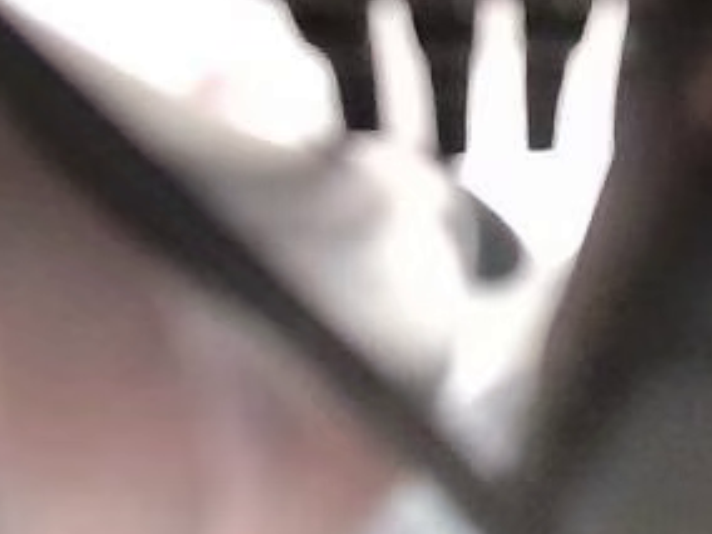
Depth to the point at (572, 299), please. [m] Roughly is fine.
0.07 m
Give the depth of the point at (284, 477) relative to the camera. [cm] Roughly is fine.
9 cm
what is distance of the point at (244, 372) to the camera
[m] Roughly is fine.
0.08 m
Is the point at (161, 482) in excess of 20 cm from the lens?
no
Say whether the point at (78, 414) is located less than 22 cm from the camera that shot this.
yes
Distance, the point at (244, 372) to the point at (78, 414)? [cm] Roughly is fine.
3 cm
